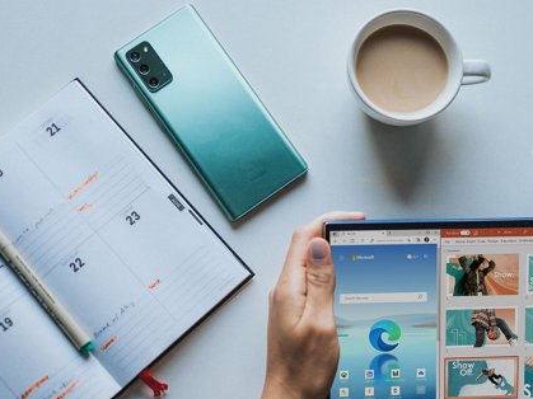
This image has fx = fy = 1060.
How long is the teal smartphone at x=210, y=112 in reality? -> 0.161 metres
Ignore everything else; how wide is the teal smartphone at x=210, y=112? -> 0.072 metres
If I'm looking through this camera, how far away is the white coffee cup at x=442, y=79? -> 0.806 metres
